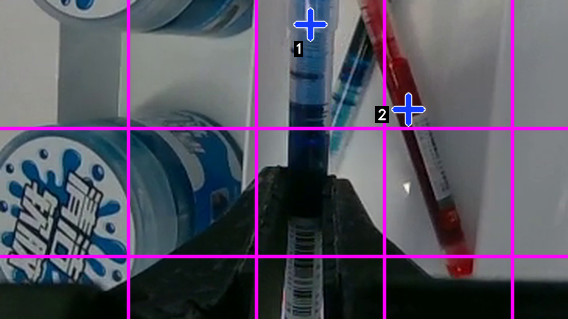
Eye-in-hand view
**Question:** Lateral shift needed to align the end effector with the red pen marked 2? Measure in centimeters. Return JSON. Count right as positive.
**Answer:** {"right_cm": 3.2}

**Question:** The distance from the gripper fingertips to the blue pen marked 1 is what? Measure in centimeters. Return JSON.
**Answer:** {"estimate_cm": 4.1}

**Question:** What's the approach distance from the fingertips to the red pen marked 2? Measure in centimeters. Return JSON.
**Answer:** {"estimate_cm": 5.4}

